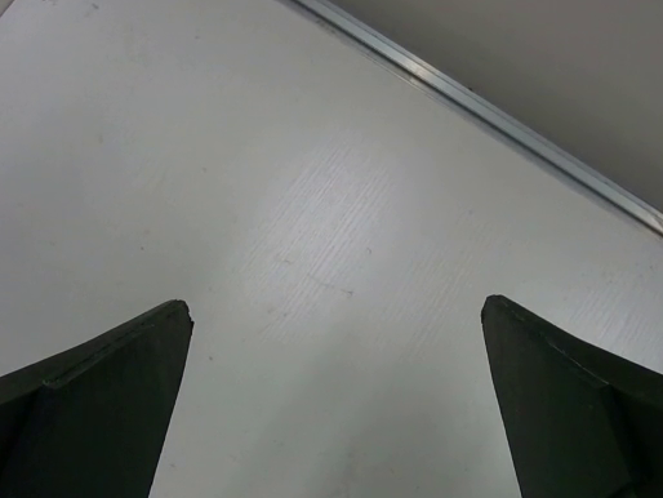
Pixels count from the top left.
Operator: What's the depth to the metal rail at [519, 128]?
Robot: It's roughly 45.7cm from the lens.
Operator: Given 63cm, is the spot at [403, 293] nearer the camera than that? Yes or no?
Robot: Yes.
Operator: The spot at [176, 203] is how far from the camera?
Robot: Roughly 42.9cm from the viewpoint.
Operator: Less than 26cm from the camera: is that where the spot at [130, 110] is? Yes or no?
Robot: No.
Operator: From where this photo was taken, how far away is the spot at [158, 111]?
Robot: The depth is 44.0cm.
Operator: What is the true 3D distance from the metal rail at [519, 128] to the spot at [345, 235]?
Robot: Close to 19.2cm.
Operator: Range to the spot at [338, 441]?
Robot: Roughly 40.2cm.
